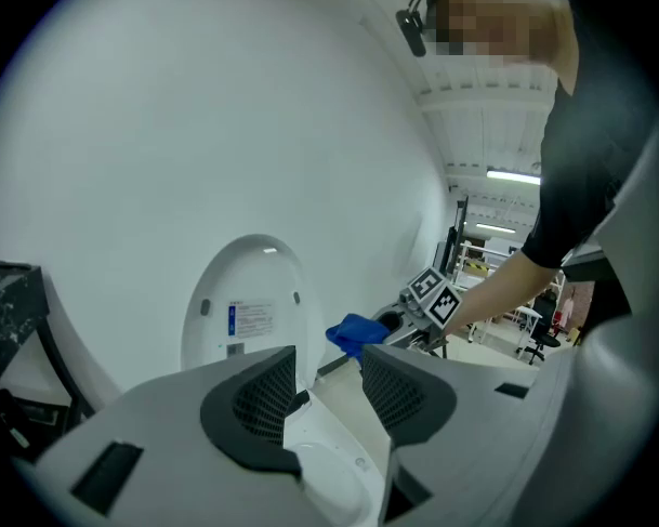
Farther one, the cloth seen at (357, 336) or the surface at (471, 183)?
(a) the cloth seen at (357, 336)
(b) the surface at (471, 183)
-> b
How far is the surface at (302, 394) from the cloth seen at (357, 336)?
(a) 16.6 inches
(b) 28.4 inches
-> a
How far away from the viewer does the surface at (335, 168) sit?
(a) 50.0 inches
(b) 12.1 inches
(c) 24.6 inches
(d) 5.9 inches
-> c
Between the surface at (433, 139) and the surface at (369, 329), which is further from where the shot was taken?
(a) the surface at (369, 329)
(b) the surface at (433, 139)
-> b
What's the 3D distance the surface at (281, 295) to the surface at (240, 145)?
(a) 12.1 inches
(b) 26.7 inches
(c) 18.0 inches
(d) 8.2 inches
-> c
Checking: how far is the surface at (302, 394) from my camera right now?
(a) 18.6 inches
(b) 5.7 inches
(c) 10.2 inches
-> a
Where along the depth axis is the surface at (240, 145), counting from the camera?
(a) 25.7 inches
(b) 14.4 inches
-> b
